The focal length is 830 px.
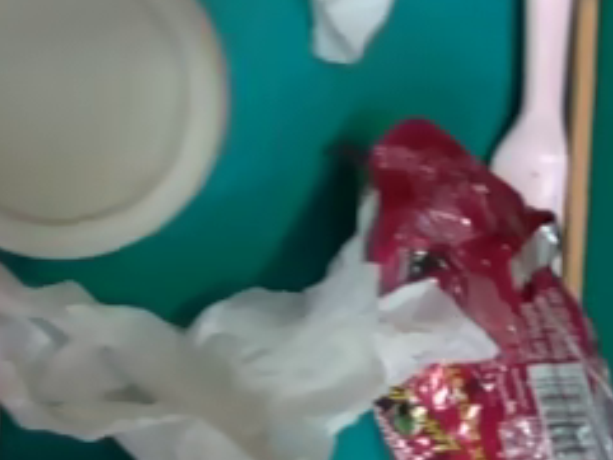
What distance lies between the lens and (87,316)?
0.22 m

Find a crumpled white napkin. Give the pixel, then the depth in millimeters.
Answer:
[217, 395], 214 millimeters

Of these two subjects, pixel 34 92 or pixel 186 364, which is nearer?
pixel 34 92

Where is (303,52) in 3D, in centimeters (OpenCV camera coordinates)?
(0.0, -4.9, 23.2)

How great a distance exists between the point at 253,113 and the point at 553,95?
8.6cm

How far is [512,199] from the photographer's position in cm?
21.3

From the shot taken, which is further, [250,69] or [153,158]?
[250,69]

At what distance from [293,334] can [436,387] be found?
0.05 metres

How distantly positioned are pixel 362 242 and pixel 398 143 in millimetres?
28

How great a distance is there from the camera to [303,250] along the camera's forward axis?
9.56 inches

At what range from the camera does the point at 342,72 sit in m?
0.23

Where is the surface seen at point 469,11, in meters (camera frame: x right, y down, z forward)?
(0.047, -0.062, 0.238)

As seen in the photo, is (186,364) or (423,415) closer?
(186,364)

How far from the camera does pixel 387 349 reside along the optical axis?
22.4cm

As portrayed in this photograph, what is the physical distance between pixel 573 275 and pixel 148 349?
0.429 feet

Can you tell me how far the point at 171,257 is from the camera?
23.6 centimetres

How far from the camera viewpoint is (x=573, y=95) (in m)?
0.24

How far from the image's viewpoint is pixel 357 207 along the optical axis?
9.55 inches
